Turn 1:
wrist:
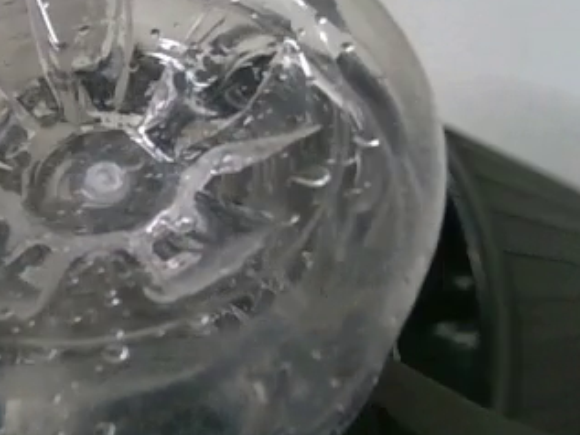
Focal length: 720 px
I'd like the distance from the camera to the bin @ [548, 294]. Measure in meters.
Approximately 0.288 m
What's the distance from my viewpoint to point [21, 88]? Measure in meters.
Approximately 0.102 m
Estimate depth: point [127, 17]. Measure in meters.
Approximately 0.108 m
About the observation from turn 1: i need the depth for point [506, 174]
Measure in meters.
Approximately 0.302 m
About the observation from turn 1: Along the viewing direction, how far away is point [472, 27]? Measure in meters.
Approximately 0.539 m
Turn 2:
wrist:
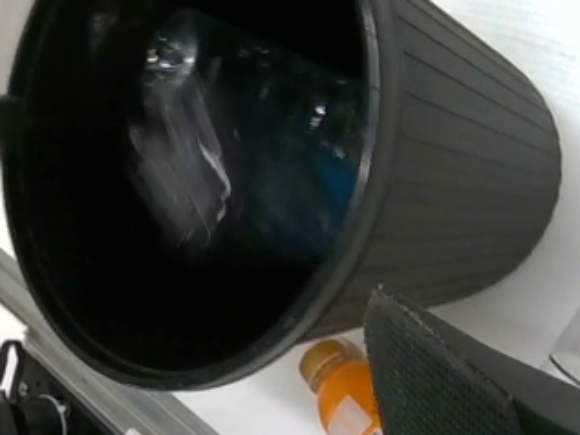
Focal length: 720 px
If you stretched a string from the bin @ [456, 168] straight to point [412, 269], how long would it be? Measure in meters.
Approximately 0.047 m
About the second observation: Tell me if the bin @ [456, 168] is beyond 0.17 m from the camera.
Yes
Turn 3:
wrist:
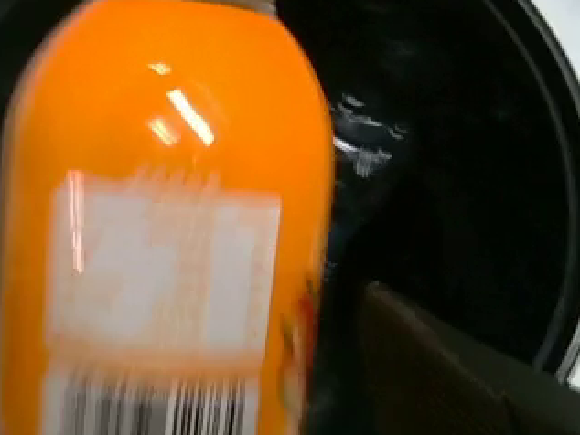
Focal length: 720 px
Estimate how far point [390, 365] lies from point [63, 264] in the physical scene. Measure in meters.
Approximately 0.061 m
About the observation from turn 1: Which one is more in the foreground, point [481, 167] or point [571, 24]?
Point [481, 167]
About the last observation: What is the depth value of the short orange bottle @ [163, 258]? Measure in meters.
Approximately 0.117 m
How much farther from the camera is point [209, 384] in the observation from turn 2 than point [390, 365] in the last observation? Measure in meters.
0.156 m
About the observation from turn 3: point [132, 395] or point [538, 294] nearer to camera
Point [132, 395]
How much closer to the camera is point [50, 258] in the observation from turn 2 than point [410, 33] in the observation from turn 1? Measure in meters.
0.200 m
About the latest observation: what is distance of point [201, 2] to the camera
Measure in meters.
Approximately 0.128 m
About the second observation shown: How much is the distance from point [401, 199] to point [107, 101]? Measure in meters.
Approximately 0.218 m
